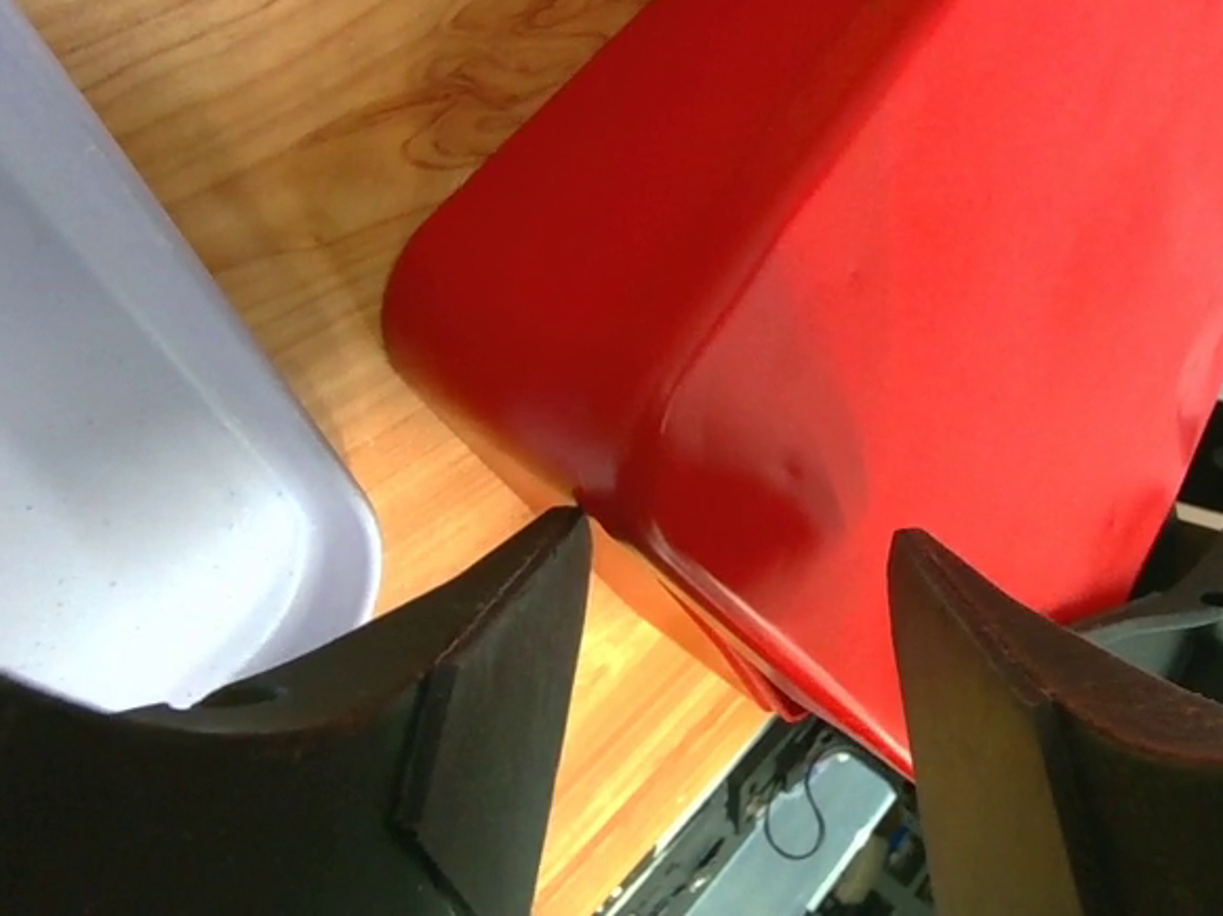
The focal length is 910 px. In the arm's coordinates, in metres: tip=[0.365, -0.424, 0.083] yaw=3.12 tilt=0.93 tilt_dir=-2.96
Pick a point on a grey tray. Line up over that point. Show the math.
Grey tray: pixel (108, 531)
Spot straight below the gripper: (736, 533)
Gap right in the picture ~ -0.066 m
Gap up in the picture ~ 0.013 m
Picture right, in the arm's axes = (cos(yaw), sin(yaw)) = (cos(3.12), sin(3.12)) = (-1.000, 0.022)
Picture up, in the arm's axes = (-sin(yaw), cos(yaw)) = (-0.022, -1.000)
Move = gap right * picture right + gap up * picture up = -0.066 * (-1.000, 0.022) + 0.013 * (-0.022, -1.000) = (0.066, -0.014) m
Target = tip + move = (0.365, -0.424) + (0.066, -0.014) = (0.431, -0.438) m
Distance to move = sqrt(0.066**2 + (-0.014)**2) = 0.067 m
Already lined up (within 0.02 m)? 0.067 >= 0.02, so no
